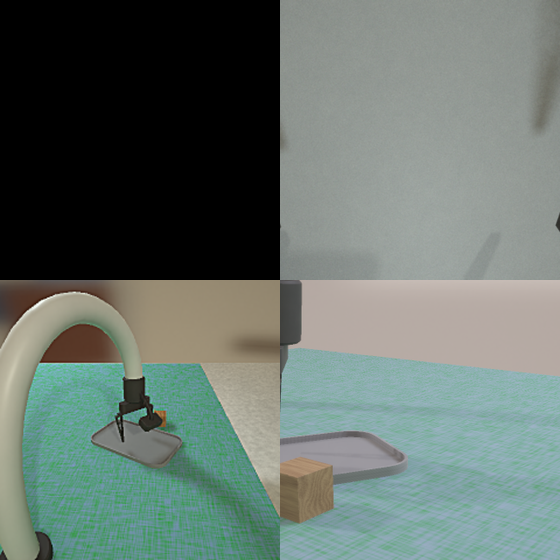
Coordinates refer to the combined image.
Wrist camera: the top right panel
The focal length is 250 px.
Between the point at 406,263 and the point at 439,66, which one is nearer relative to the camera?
the point at 439,66

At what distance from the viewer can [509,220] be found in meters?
0.117

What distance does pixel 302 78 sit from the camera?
0.281 feet

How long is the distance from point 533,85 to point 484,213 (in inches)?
2.38

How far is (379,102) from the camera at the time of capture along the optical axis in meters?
0.091

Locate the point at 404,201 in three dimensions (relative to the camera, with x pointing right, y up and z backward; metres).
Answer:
(-0.007, -0.027, -0.109)

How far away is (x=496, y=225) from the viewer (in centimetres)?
11.8

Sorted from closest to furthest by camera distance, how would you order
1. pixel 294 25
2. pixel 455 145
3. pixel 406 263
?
pixel 294 25 < pixel 455 145 < pixel 406 263

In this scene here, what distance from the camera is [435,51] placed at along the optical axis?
85mm

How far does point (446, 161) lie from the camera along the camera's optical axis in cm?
10.2

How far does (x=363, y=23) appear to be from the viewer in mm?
80

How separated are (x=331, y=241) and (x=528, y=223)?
94mm

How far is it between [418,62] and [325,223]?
0.268 feet

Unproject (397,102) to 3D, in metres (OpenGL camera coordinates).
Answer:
(-0.008, 0.014, -0.091)

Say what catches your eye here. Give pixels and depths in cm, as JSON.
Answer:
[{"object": "tray", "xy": [418, 135], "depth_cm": 9.7}]

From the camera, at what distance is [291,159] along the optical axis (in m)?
0.098

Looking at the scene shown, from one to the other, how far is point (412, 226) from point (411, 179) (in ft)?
0.085
